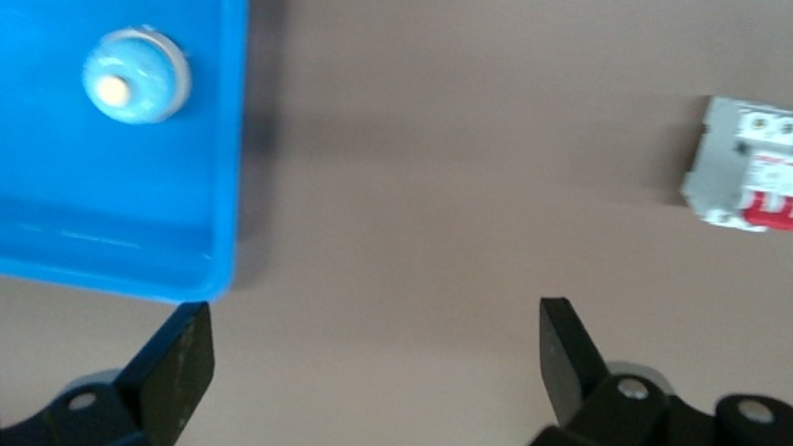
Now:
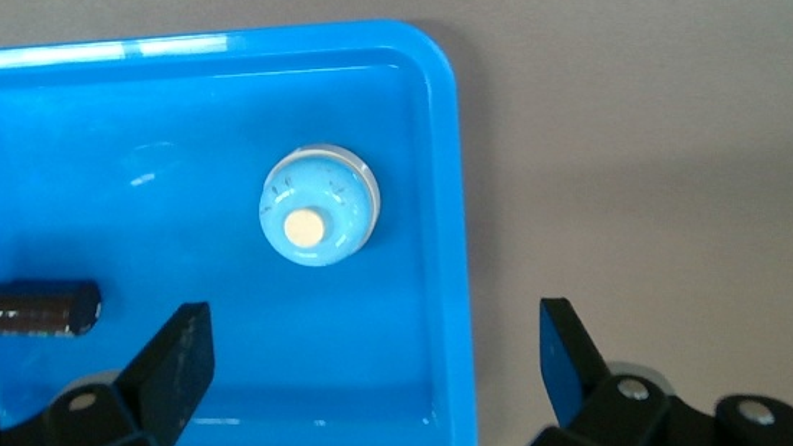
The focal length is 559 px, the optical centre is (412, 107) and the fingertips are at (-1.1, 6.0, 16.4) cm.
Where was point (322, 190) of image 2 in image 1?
[133, 66]
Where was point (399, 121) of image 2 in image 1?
[211, 24]
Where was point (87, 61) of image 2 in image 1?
out of view
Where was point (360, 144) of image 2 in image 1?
[179, 36]
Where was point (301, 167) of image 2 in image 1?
[120, 44]
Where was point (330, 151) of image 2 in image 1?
[150, 36]
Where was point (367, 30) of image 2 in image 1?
out of view
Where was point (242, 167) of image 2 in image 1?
[77, 34]
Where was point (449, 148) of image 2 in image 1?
[236, 53]
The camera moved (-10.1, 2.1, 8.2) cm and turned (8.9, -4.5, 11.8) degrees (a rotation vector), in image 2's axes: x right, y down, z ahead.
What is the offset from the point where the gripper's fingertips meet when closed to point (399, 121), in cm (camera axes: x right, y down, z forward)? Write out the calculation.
In image 1: (211, 24)
Lens distortion: small
With the camera's turn undone = (211, 24) rotated by (-8.9, 4.5, -11.8) degrees = (257, 149)
Disparity in x = 257 − 399 = -142 px
Pixels from centre = 257 − 412 = -155 px
Depth = (focal length × move right − pixels from centre × move ahead) / disparity = (559 × (-10.1) − (-155) × 8.2) / (-142) = (-5645.9 − (-1271)) / (-142) = -4374.9 / (-142) = 30.8 cm
Right of the camera = (x − centre x) × depth / focal length = (399 − 412) × 30.8 / 559 = -0.7 cm
Down from the camera = (y − centre y) × depth / focal length = (121 − 107) × 30.8 / 559 = 0.8 cm
Offset = (right, down, depth) − fingertips = (-0.7, 0.8, 30.8) − (-1.1, 6.0, 16.4) = (0.4, -5.2, 14.4) cm
Between the fingers? no
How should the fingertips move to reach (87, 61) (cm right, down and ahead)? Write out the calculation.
In image 1: out of view, so can't triangulate
Estimated depth ≈ 28.1 cm
Right of the camera ≈ -16.5 cm
Down from the camera ≈ -2.3 cm
Offset = (right, down, depth) − fingertips = (-16.5, -2.3, 28.1) − (-1.1, 6.0, 16.4) = (-15.4, -8.3, 11.7) cm
Between the fingers? no
